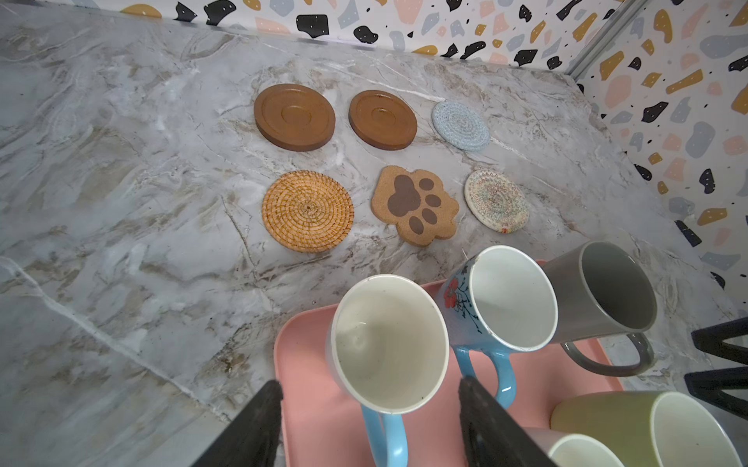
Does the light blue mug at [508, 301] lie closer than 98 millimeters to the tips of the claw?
No.
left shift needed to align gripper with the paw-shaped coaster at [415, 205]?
No.
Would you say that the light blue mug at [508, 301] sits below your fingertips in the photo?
No.
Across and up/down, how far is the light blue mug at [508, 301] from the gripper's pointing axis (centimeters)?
13.3 centimeters to the right, 7.3 centimeters down.
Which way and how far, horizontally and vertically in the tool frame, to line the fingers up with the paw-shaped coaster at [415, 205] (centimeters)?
6.2 centimeters to the right, 3.0 centimeters down.
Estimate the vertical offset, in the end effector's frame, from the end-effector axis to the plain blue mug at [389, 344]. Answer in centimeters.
10.8 centimeters down.
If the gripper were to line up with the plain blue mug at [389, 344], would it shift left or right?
Right.
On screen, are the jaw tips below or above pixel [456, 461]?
Above.
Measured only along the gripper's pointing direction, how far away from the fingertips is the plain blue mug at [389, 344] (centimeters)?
Approximately 12.2 centimeters.
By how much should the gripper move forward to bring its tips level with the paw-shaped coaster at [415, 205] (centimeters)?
Approximately 27.3 centimeters.
